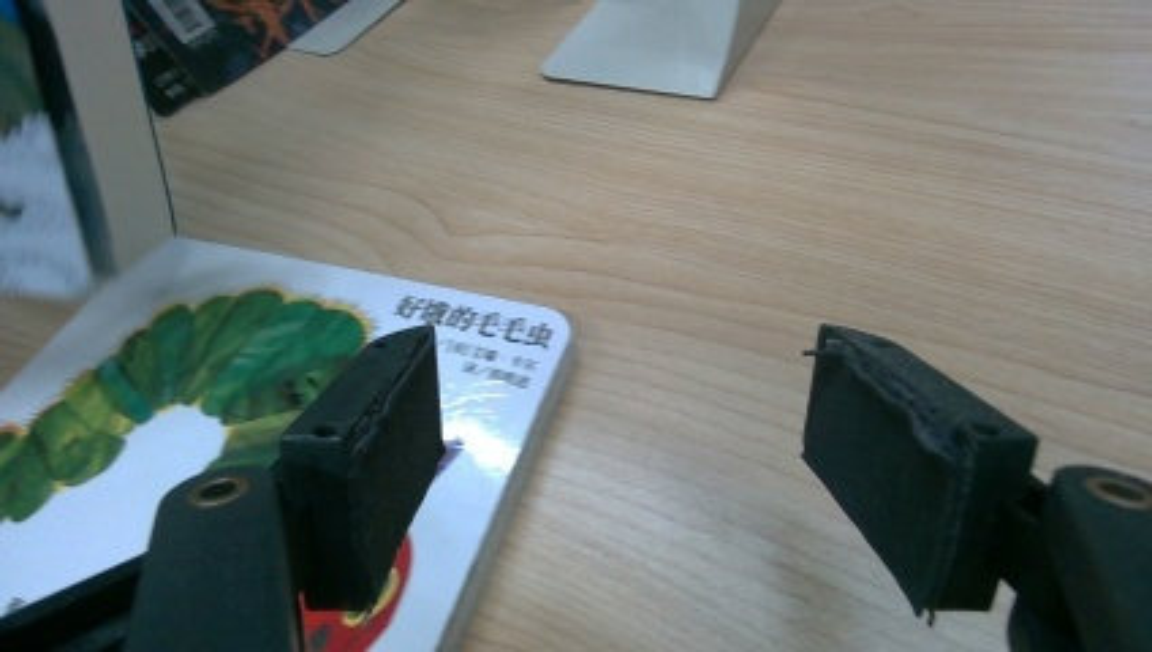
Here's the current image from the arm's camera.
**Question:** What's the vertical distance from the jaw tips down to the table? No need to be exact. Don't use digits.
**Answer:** five centimetres

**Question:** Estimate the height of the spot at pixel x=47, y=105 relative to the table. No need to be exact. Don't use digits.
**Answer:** eight centimetres

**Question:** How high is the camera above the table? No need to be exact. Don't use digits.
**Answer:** fourteen centimetres

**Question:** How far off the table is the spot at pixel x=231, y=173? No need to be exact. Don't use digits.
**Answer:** zero centimetres

